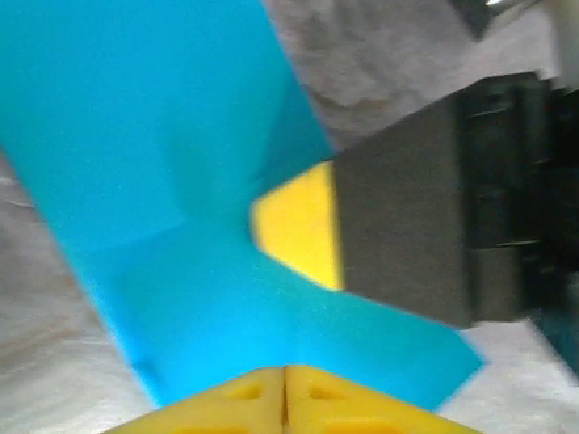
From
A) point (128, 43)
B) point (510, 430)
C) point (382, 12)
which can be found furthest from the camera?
point (510, 430)

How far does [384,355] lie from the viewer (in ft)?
0.639

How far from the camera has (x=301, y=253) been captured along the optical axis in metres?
0.146

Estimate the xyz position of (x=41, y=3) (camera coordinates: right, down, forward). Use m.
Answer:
(-0.068, -0.059, 0.136)

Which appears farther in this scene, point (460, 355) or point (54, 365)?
point (460, 355)

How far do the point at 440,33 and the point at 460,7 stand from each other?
69mm

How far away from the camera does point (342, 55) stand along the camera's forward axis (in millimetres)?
194

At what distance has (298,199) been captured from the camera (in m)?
0.144

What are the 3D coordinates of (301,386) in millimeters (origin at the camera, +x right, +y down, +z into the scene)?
(2, 26, 80)

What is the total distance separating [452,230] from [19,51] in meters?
0.122

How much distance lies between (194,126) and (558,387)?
21.7cm

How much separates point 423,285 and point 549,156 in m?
0.045

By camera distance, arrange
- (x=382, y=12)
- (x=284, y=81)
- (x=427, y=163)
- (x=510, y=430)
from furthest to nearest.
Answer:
1. (x=510, y=430)
2. (x=382, y=12)
3. (x=284, y=81)
4. (x=427, y=163)

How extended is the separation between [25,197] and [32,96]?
0.089 feet

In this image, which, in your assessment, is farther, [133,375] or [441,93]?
[441,93]

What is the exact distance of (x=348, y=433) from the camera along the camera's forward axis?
72 millimetres

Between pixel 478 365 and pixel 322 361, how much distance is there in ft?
0.266

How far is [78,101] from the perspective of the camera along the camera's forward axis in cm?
14.1

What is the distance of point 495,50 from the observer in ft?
0.809

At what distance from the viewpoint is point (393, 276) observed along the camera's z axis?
0.134 metres

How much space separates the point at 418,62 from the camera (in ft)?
0.712

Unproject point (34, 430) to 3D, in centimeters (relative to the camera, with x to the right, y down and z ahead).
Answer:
(-6.5, 5.5, 13.1)

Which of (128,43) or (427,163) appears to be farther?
(128,43)
